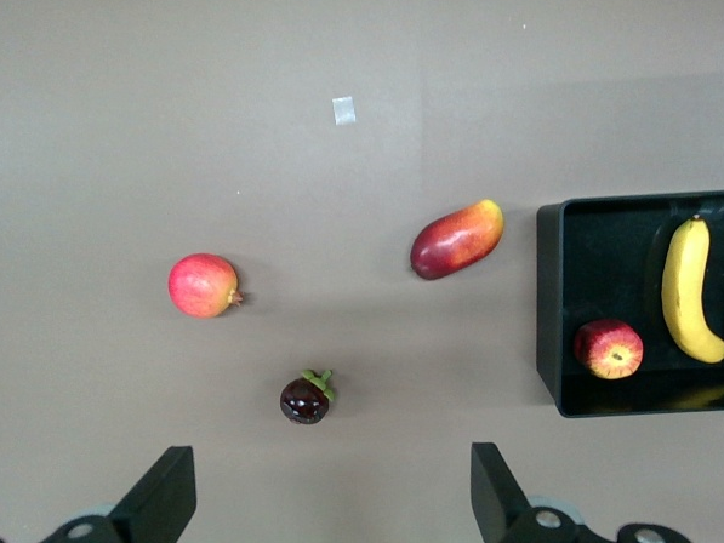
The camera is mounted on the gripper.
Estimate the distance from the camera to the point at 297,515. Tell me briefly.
The scene depth at the point at 297,515 is 65.2 centimeters.
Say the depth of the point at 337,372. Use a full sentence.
Relative to the camera, the point at 337,372 sits at a depth of 61.4 centimeters.
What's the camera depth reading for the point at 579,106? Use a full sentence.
Seen from the camera, the point at 579,106 lies at a depth of 55.2 centimeters.
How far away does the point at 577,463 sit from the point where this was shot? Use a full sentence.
The distance from the camera to the point at 577,463 is 62.7 centimeters.
